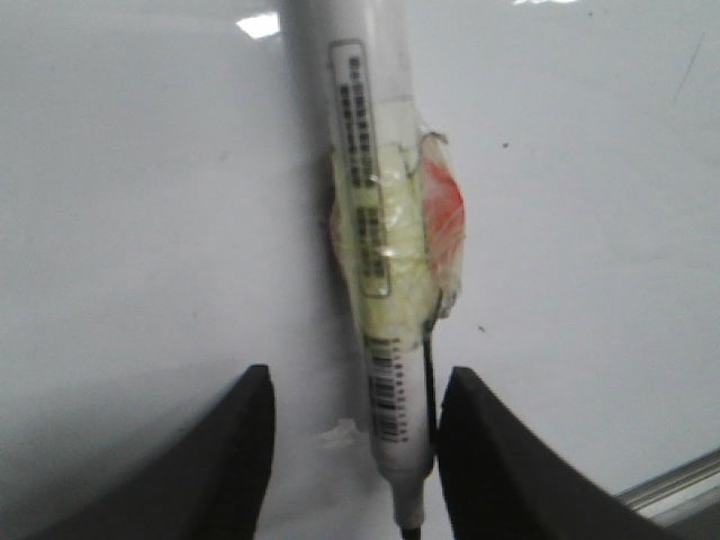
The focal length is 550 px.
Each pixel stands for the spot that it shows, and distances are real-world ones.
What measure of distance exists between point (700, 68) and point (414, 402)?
0.347 feet

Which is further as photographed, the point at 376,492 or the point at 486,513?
the point at 376,492

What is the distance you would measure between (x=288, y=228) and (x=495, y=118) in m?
0.052

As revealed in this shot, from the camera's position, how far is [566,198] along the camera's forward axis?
0.135 meters

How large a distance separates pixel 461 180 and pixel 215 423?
0.073m

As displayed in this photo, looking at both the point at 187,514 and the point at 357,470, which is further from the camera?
the point at 357,470

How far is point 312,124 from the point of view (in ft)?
0.364

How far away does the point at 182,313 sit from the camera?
11.4 centimetres

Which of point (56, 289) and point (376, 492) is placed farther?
point (376, 492)

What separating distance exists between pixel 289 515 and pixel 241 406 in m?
0.063

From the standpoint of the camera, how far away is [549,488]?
0.074 meters

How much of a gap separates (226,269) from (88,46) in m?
0.047

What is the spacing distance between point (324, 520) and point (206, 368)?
2.18 inches

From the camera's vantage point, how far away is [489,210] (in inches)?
5.10

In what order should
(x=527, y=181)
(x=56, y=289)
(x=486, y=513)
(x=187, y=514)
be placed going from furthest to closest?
(x=527, y=181) > (x=56, y=289) > (x=486, y=513) > (x=187, y=514)

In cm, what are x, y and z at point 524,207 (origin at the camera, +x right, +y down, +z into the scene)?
(3.9, -0.9, 13.2)

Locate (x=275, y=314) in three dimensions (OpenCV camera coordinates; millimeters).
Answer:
(-19, 15, 121)

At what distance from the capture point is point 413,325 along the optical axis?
0.101 m

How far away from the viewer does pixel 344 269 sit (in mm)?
105

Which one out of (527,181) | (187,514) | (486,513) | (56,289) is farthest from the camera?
(527,181)

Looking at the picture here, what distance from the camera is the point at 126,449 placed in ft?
0.394

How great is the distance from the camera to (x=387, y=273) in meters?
0.098

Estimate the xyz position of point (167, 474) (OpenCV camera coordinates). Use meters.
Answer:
(-0.025, 0.029, 0.073)
